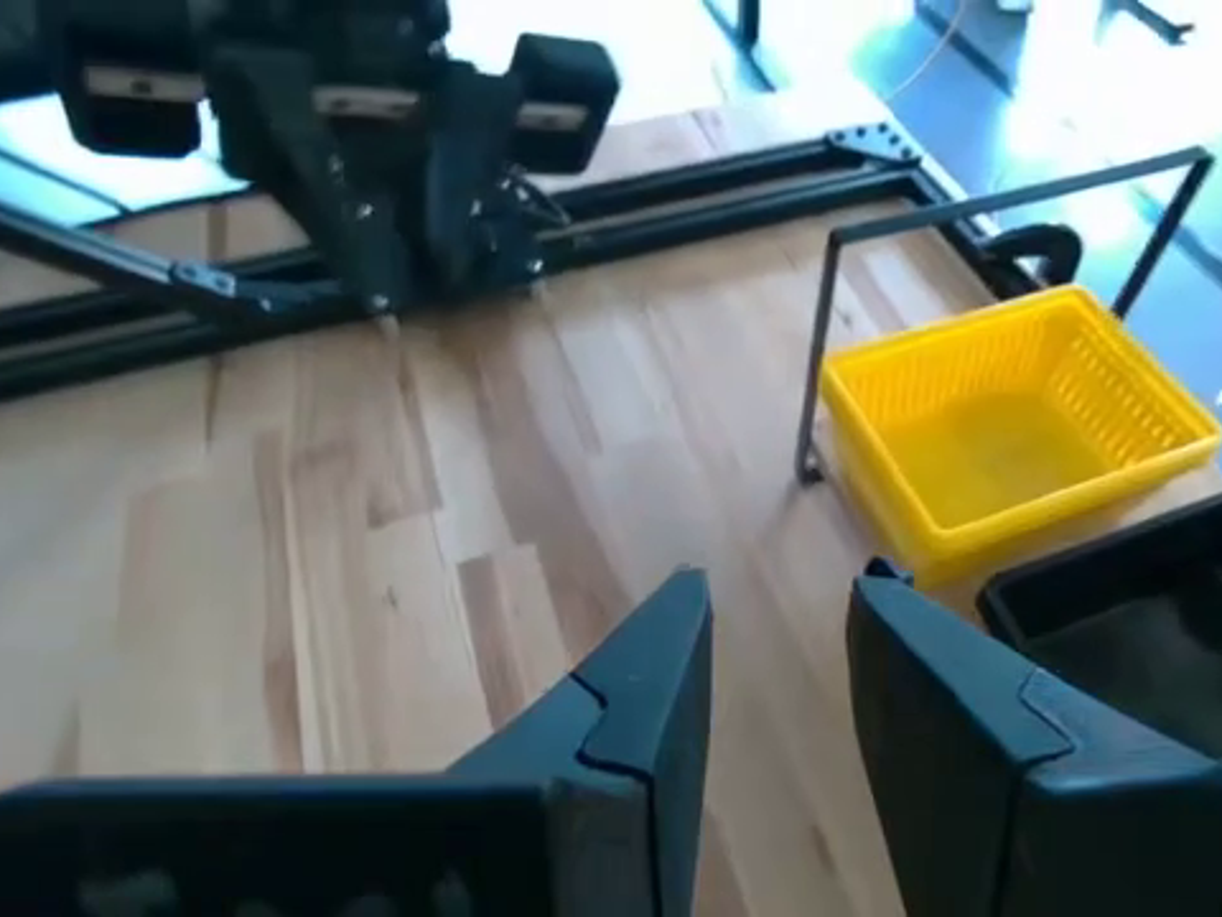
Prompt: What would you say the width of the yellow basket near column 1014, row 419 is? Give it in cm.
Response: 11.2

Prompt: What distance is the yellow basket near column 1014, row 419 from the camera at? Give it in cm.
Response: 49.0

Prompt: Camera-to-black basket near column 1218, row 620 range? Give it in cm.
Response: 43.0

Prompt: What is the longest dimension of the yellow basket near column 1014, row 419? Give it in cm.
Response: 16.4

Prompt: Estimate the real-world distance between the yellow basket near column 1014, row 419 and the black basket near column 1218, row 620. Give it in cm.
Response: 15.0

